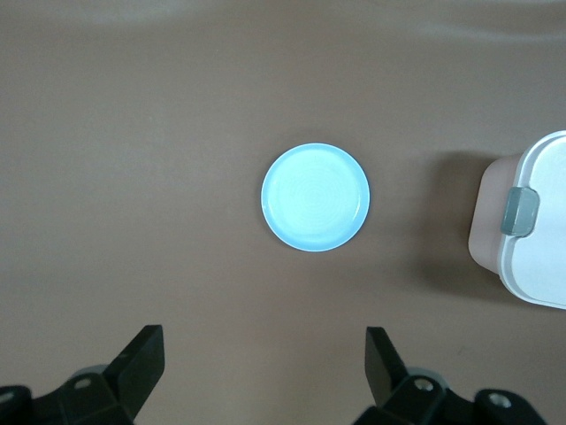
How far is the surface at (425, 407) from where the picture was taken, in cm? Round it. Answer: 9cm.
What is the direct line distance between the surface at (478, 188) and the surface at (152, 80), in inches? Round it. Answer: 24in.
